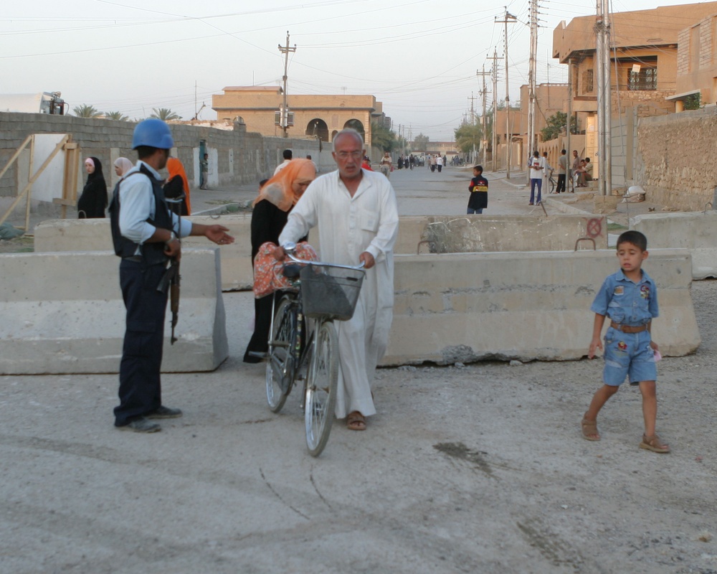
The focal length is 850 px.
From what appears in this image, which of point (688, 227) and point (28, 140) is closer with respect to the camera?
point (688, 227)

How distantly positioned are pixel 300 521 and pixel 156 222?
207 centimetres

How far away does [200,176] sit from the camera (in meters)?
37.2

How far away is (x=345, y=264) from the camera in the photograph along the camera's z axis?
202 inches

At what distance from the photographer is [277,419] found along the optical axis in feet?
17.6

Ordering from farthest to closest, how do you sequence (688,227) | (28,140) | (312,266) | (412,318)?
(28,140) > (688,227) > (412,318) > (312,266)

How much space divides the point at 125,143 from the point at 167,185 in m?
18.0

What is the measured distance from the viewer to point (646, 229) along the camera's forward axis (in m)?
11.4

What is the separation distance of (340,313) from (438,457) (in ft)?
3.25

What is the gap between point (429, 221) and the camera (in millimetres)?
12125

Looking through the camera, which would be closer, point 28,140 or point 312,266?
point 312,266

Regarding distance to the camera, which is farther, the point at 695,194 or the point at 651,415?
the point at 695,194

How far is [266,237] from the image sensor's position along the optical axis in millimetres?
6430

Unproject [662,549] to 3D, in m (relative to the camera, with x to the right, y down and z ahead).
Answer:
(1.29, 1.12, 3.61)

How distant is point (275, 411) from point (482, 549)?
220cm

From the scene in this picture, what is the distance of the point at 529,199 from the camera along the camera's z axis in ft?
111

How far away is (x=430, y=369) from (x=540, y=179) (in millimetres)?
24452

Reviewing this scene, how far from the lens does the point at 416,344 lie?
6676mm

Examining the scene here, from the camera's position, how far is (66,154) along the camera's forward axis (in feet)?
62.2

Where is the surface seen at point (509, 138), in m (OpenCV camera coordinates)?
(11.59, -11.42, 65.06)

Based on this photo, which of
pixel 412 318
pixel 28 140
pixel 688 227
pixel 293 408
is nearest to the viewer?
pixel 293 408

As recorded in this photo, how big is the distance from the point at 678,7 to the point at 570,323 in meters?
47.7

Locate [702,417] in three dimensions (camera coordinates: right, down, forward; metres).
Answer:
(2.21, 0.84, 5.45)
